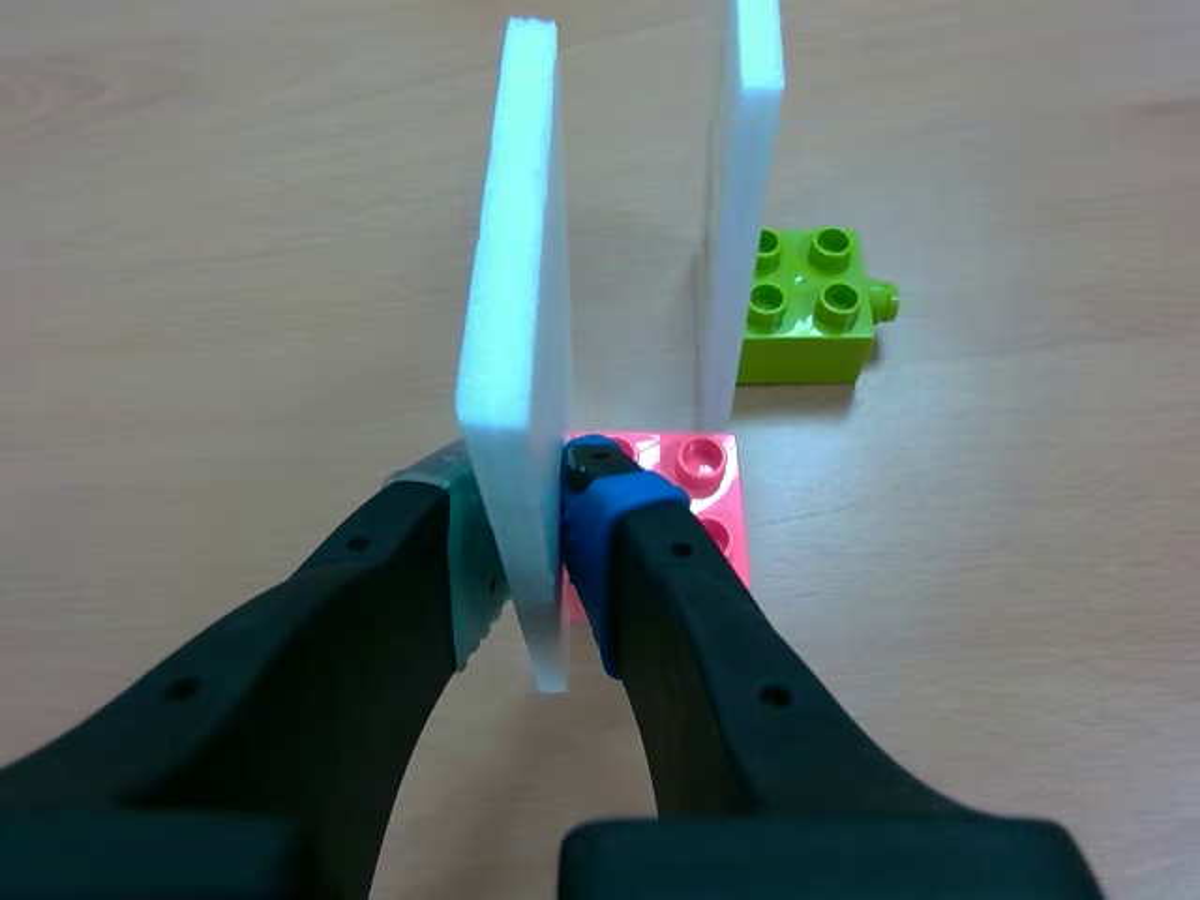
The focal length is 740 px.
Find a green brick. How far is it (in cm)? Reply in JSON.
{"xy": [814, 314], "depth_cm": 16.8}
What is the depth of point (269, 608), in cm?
7.5
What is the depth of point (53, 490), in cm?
19.0
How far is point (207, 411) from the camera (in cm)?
19.7
